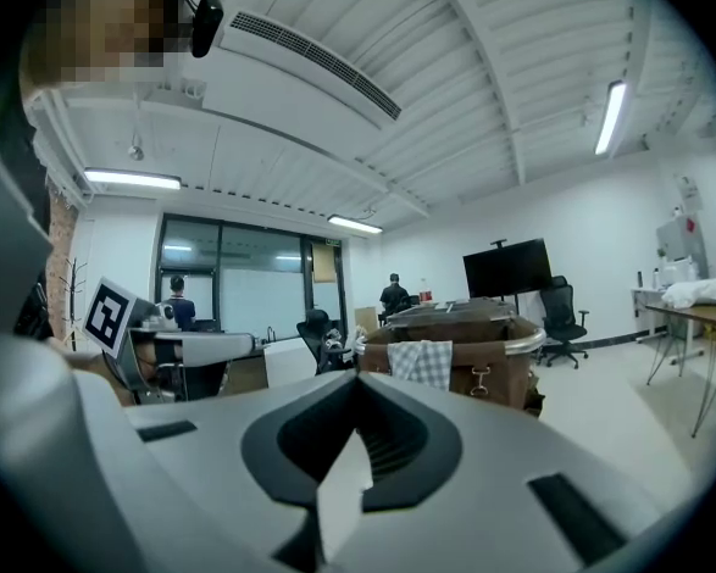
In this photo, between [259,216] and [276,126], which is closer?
[276,126]

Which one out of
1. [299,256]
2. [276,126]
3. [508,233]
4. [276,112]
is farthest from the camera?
[299,256]

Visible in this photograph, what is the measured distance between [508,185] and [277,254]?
4.40 metres

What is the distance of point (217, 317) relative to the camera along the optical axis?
2.48 metres

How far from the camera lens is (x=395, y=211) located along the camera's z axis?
3.59m

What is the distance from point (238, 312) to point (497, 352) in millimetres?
3354

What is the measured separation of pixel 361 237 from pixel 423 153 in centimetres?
251.8

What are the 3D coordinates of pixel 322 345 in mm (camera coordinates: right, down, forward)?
(-348, 587, 1769)

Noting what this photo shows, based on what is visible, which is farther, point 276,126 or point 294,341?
point 294,341

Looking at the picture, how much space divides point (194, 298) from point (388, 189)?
3.42m

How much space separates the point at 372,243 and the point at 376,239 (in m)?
0.17

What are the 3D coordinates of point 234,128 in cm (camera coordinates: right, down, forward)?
(-113.1, -142.0, 114.7)

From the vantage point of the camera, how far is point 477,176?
2.40 m

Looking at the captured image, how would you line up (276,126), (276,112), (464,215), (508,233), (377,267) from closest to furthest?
(276,112), (276,126), (508,233), (464,215), (377,267)

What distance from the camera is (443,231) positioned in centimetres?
333.3

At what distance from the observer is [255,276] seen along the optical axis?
3.02 meters

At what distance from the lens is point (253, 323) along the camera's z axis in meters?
2.89

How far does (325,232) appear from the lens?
149.40 inches

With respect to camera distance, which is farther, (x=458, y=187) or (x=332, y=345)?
(x=458, y=187)

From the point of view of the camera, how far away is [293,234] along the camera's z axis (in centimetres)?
357.8

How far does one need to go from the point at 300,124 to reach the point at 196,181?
193.1 cm

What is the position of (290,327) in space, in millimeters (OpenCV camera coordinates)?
(-1262, 780, 3340)

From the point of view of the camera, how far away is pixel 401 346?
0.35 m
